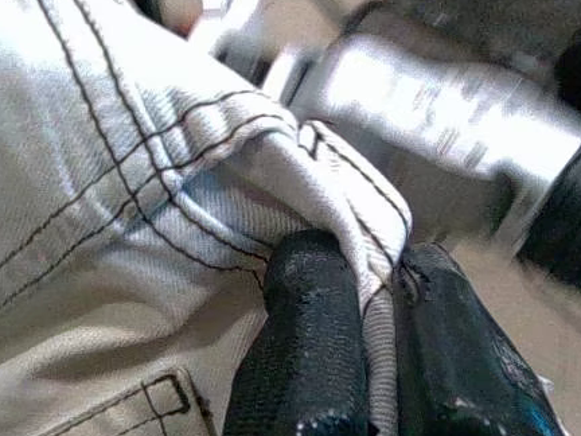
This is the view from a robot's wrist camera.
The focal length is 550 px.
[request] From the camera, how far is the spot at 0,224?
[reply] 9.7 centimeters
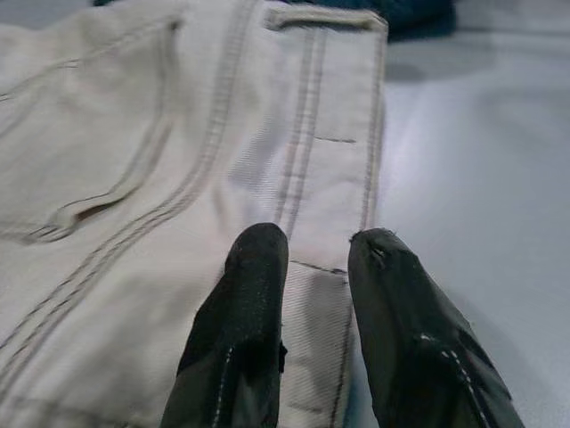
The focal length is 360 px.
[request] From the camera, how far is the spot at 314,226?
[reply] 12.9 centimeters
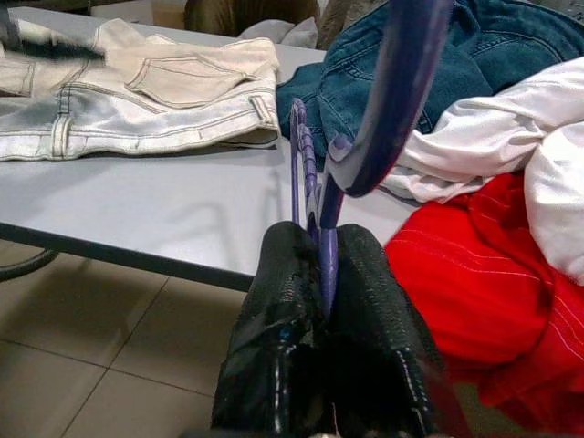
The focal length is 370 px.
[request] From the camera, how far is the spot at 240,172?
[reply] 32.8 centimeters
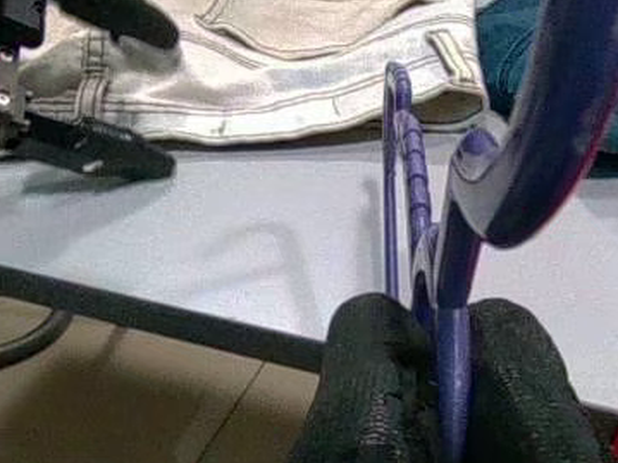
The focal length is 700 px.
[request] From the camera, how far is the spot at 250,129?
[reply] 35.4 centimeters
